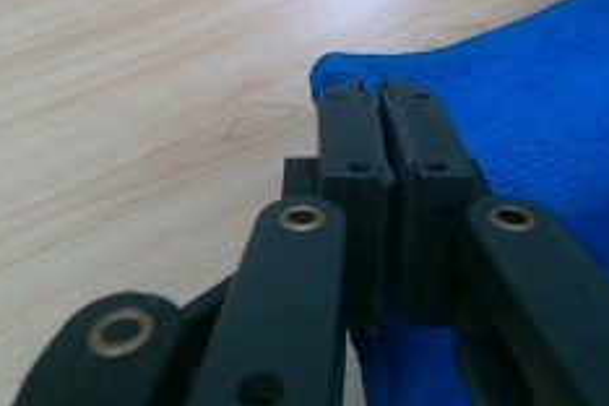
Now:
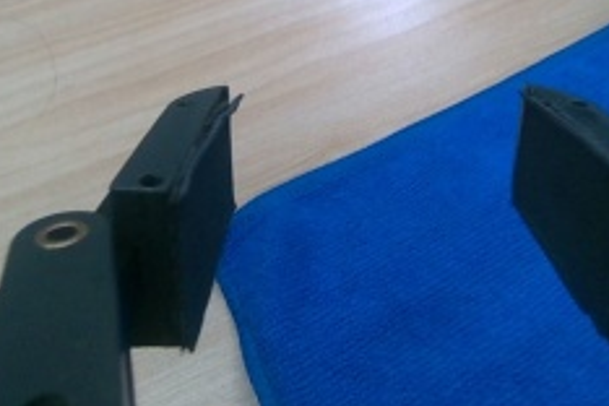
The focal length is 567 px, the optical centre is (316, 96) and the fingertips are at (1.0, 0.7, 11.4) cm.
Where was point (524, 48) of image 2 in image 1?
out of view
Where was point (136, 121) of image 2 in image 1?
[64, 73]
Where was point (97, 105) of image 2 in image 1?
[27, 61]
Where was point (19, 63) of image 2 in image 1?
out of view
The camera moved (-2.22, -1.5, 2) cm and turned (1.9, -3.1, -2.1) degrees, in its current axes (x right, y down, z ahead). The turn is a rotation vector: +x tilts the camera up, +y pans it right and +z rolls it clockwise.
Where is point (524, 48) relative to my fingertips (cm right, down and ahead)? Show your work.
Match in image 1: out of view, so can't triangulate
Depth by eye ≈ 25.6 cm
Right of the camera = (x - centre x) · depth / focal length = (524 - 316) · 25.6 / 567 = 9.4 cm
Down from the camera = (y - centre y) · depth / focal length = (48 - 96) · 25.6 / 567 = -2.2 cm
Offset = (right, down, depth) - fingertips = (9.4, -2.2, 25.6) - (1.0, 0.7, 11.4) = (8.4, -2.9, 14.2) cm
Would closing now pinch that exact spot? no
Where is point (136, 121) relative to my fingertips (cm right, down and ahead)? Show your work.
Match in image 1: (64, 73)
Lens distortion: small
Without the rotation = (64, 73) rotated by (-1.9, 3.1, 2.1) degrees = (101, 84)
Disparity in y = 84 - 121 = -37 px
Pixels from centre = 84 - 96 = -12 px
Depth = (focal length · move down - pixels from centre · move ahead) / disparity = (567 · (-1.5) - (-12) · 2) / (-37) = (-850.5 - (-24)) / (-37) = -826.5 / (-37) = 22.3 cm
Right of the camera = (x - centre x) · depth / focal length = (136 - 316) · 22.3 / 567 = -7.1 cm
Down from the camera = (y - centre y) · depth / focal length = (121 - 96) · 22.3 / 567 = 1.0 cm
Offset = (right, down, depth) - fingertips = (-7.1, 1.0, 22.3) - (1.0, 0.7, 11.4) = (-8.1, 0.3, 10.9) cm
Would closing now pinch that exact spot? no
